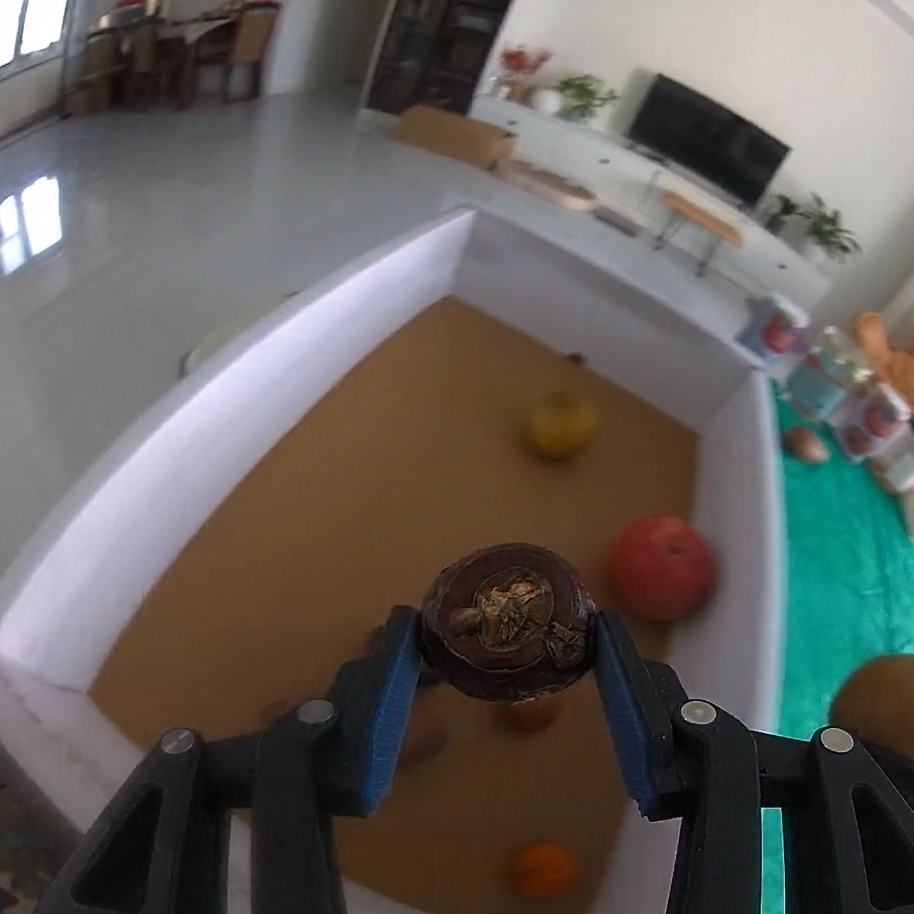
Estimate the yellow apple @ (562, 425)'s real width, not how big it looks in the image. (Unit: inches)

2.2 inches.

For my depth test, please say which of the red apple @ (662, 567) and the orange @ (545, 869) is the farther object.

The red apple.

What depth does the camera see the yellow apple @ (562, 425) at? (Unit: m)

0.339 metres.

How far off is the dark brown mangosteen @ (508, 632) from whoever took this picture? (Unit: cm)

11.3 centimetres.

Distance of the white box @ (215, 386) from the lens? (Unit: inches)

7.9 inches.

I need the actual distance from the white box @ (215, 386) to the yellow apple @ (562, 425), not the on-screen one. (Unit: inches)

9.1 inches.

